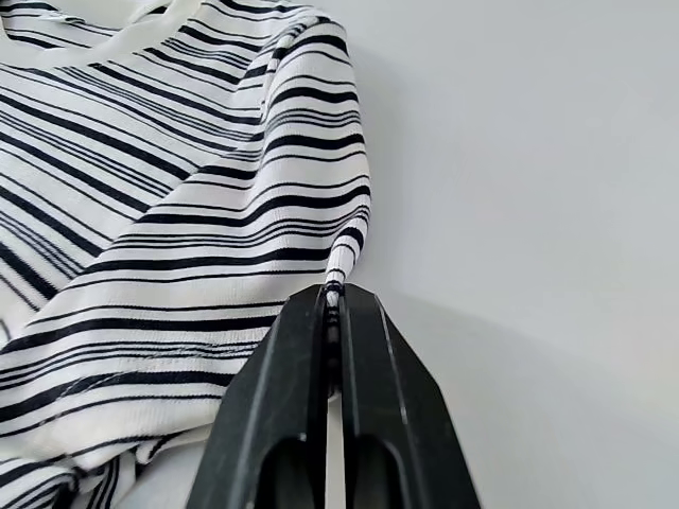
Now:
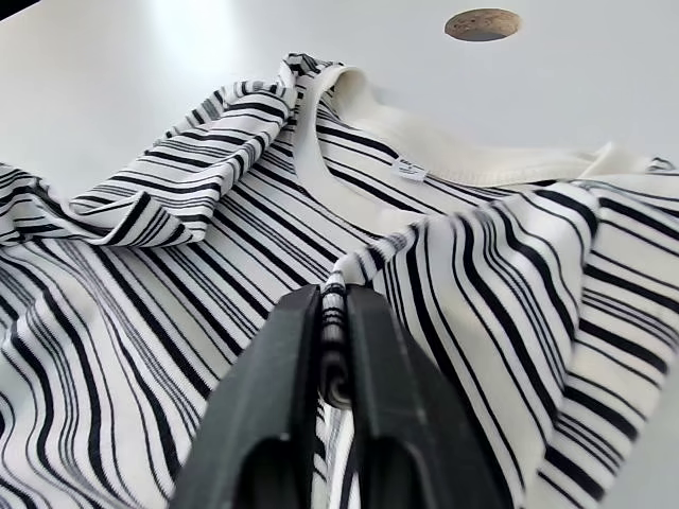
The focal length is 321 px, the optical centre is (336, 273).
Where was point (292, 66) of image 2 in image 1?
out of view
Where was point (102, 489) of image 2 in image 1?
out of view
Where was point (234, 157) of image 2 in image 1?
out of view
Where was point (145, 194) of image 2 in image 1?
out of view
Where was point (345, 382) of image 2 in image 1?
on the gripper
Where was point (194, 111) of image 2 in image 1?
out of view
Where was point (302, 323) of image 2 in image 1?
on the gripper
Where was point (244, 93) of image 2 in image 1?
out of view
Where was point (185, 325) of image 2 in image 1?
out of view
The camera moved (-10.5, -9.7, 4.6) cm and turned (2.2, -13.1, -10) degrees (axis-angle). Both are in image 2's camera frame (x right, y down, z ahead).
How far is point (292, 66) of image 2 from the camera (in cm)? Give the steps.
Match in image 1: out of view, so can't triangulate
Depth ≈ 22.3 cm
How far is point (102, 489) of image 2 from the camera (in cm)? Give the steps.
Match in image 1: out of view, so can't triangulate
Depth ≈ 12.3 cm
